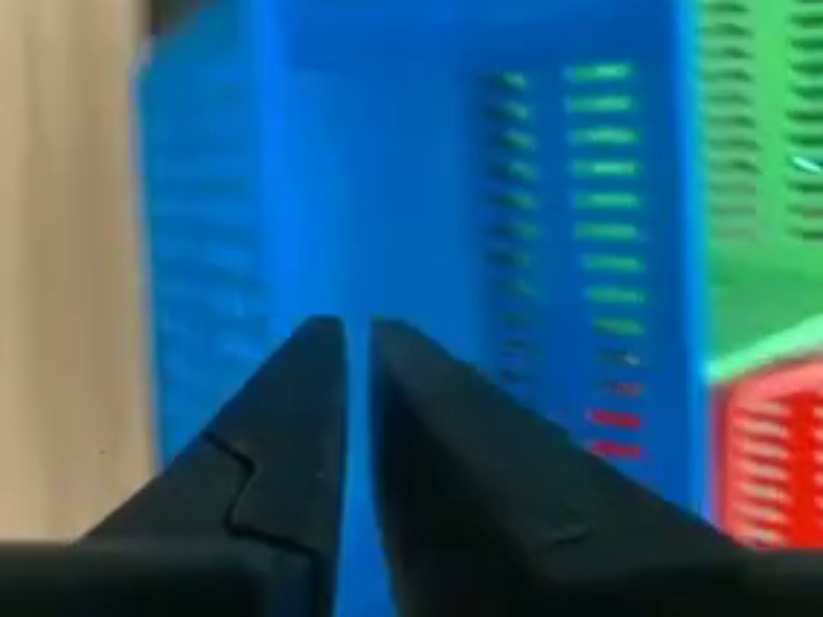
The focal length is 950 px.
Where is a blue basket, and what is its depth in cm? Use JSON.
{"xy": [437, 181], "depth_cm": 23.0}
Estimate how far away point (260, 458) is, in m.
0.070
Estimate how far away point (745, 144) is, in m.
0.298
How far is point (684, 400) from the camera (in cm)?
20.3
